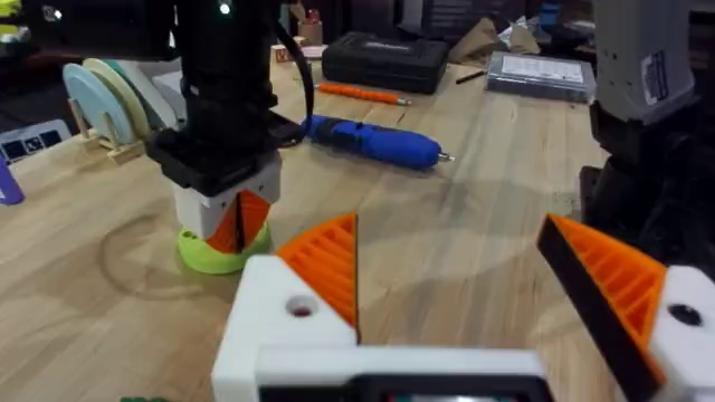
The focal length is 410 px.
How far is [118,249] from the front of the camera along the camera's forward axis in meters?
0.414

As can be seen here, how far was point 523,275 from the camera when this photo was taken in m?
0.401

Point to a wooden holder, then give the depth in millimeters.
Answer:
(124,153), 547 millimeters

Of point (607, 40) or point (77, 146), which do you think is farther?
point (77, 146)

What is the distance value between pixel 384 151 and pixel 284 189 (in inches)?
5.65

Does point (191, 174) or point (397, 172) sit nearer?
point (191, 174)

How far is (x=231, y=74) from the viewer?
26.5cm

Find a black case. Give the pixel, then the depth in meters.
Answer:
(387,58), 0.767 meters

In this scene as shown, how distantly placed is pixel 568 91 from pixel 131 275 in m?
0.774

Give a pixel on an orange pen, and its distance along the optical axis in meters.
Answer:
(358, 92), 0.747 meters

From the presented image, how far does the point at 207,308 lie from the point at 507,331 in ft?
0.855

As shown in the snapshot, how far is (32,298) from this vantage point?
14.20 inches

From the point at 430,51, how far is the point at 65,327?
0.742 metres

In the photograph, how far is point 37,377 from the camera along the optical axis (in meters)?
0.301

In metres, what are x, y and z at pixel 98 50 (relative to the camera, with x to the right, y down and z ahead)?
(-0.156, -0.094, 0.248)

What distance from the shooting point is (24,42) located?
3.914ft

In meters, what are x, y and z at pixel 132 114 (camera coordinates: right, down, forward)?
(-0.290, -0.118, 0.530)

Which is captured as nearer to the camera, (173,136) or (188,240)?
(173,136)

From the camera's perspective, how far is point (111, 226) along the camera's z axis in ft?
1.452

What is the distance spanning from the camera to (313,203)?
1.597ft
